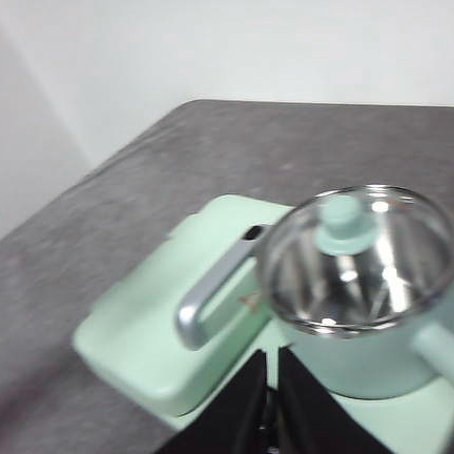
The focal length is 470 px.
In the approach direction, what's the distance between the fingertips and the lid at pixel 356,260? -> 22.7 cm
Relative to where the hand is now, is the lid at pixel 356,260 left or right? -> right
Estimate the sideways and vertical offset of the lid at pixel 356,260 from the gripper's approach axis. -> 6.5 cm right, 6.4 cm down
